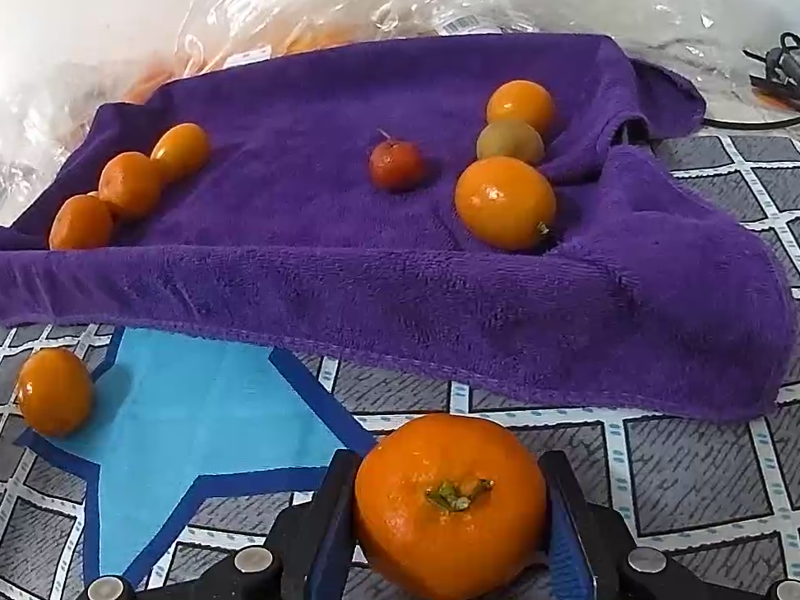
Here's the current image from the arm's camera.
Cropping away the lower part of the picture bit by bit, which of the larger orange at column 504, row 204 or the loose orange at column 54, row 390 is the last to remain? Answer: the larger orange
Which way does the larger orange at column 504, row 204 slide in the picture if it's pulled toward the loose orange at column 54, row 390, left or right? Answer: left
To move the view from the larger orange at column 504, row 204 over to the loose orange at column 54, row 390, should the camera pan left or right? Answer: left
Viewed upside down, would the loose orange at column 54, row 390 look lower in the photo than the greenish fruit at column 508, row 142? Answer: no
